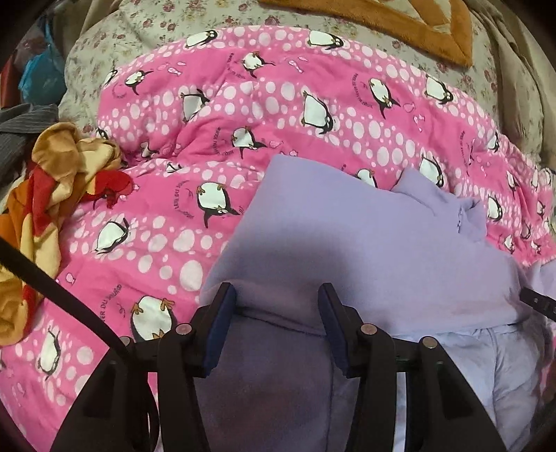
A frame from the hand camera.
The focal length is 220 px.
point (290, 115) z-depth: 9 in.
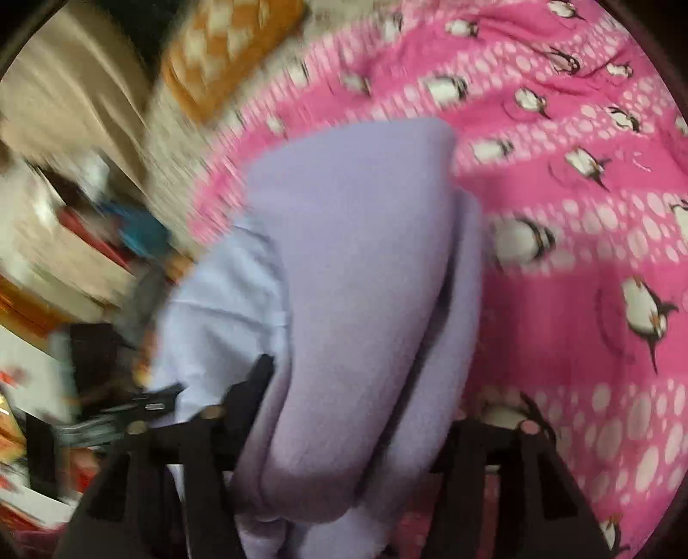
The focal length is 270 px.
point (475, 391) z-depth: 5 in.
